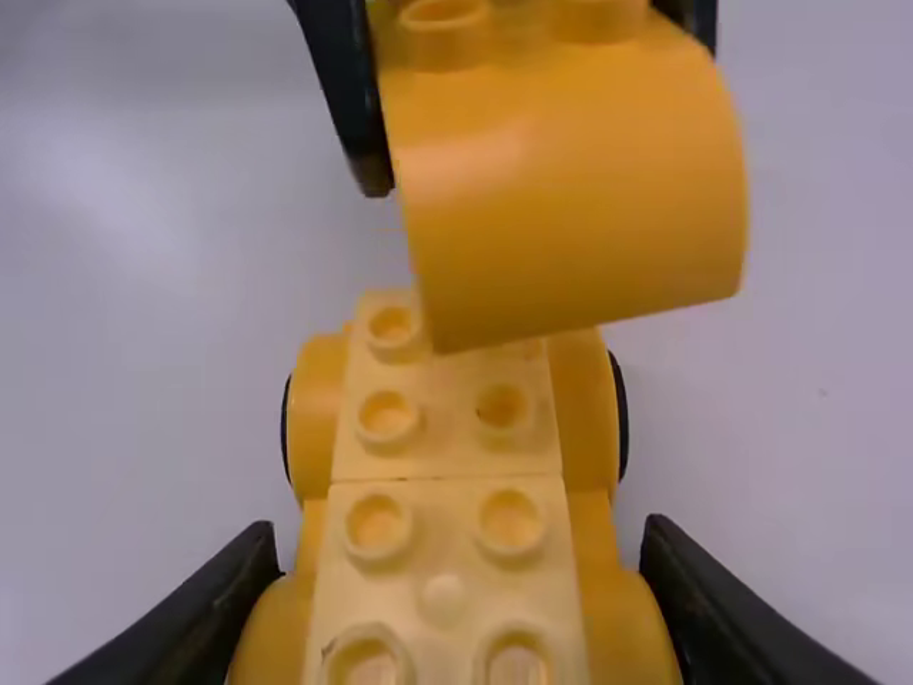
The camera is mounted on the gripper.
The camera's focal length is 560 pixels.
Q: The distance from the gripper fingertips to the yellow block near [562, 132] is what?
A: That's about 70 mm.
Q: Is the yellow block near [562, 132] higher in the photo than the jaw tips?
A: Yes.
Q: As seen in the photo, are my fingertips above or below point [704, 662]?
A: The fingertips appear above point [704, 662] in the photo.
